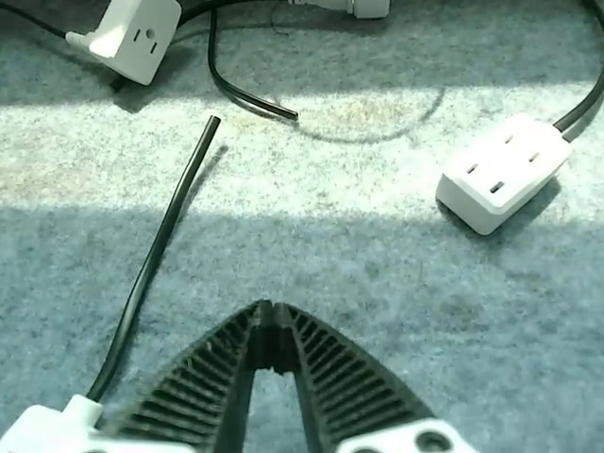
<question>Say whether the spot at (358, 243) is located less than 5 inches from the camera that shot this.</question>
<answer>nope</answer>
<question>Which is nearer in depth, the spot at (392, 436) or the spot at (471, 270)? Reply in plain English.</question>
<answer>Pretty sure it's the spot at (392, 436).</answer>
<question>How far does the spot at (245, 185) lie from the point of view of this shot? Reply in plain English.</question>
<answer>Maybe 8.0 inches.</answer>
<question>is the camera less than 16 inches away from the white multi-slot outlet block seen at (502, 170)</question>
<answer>yep</answer>
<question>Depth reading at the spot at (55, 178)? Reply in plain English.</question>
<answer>Close to 8.6 inches.</answer>
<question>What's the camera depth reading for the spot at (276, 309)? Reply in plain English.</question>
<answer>Looks like 4.5 inches.</answer>
